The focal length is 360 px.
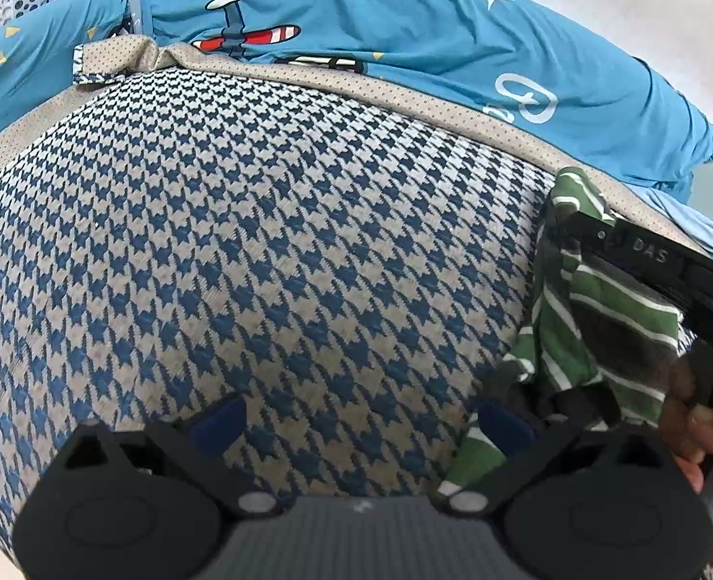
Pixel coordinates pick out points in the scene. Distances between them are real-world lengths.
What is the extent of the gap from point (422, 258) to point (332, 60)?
27.5 centimetres

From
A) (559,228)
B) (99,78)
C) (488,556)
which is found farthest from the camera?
(99,78)

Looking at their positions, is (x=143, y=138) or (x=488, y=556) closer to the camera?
(x=488, y=556)

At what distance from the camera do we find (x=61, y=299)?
0.174 metres

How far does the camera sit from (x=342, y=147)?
296 mm

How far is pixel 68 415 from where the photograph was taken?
137 mm

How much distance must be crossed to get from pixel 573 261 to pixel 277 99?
31.9 centimetres

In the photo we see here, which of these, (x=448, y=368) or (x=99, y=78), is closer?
(x=448, y=368)

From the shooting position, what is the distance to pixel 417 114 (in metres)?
0.351

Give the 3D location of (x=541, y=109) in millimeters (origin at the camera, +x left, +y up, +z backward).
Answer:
(-204, 205, -324)

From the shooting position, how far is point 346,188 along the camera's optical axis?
26.7 centimetres

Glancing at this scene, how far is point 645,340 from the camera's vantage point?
20.1 centimetres

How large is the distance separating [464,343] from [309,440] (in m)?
0.108

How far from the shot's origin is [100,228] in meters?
0.213

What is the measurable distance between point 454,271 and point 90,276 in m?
0.247

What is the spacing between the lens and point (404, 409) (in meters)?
0.179

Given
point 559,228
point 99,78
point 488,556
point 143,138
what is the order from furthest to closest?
point 99,78
point 143,138
point 559,228
point 488,556

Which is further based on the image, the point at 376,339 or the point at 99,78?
the point at 99,78

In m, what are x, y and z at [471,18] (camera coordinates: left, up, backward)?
(-0.121, 0.295, -0.289)

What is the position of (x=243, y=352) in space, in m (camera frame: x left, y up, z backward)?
(0.060, -0.033, -0.183)

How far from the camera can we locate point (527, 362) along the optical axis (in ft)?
0.612

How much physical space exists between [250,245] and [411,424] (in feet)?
0.473

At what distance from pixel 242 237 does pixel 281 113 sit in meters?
0.172
